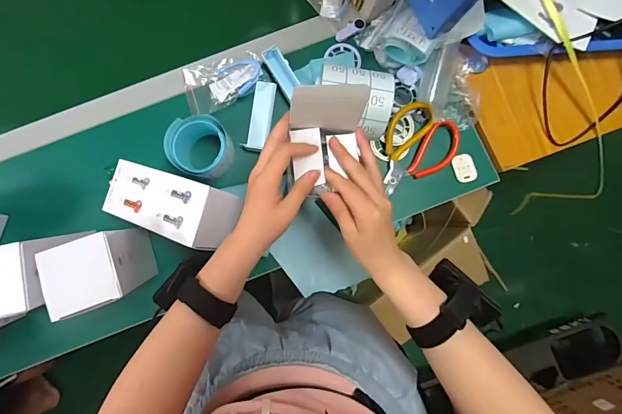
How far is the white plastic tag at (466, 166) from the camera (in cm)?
54.5
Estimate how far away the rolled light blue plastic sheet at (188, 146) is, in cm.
51.2
